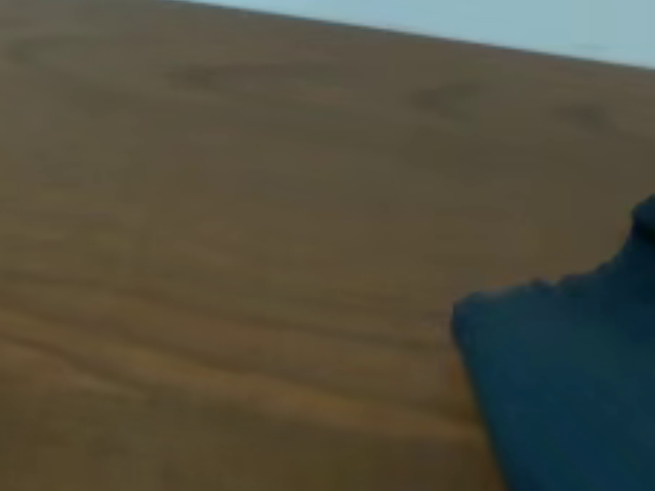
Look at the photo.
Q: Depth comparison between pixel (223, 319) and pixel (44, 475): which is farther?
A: pixel (223, 319)
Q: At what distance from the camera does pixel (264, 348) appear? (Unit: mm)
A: about 363 millimeters
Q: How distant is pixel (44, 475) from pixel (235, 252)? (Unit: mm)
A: about 133 millimeters
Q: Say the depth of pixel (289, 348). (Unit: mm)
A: about 365 millimeters
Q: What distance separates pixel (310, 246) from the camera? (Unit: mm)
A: about 417 millimeters
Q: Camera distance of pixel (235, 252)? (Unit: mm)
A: about 408 millimeters
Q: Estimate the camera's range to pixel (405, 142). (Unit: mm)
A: about 498 millimeters
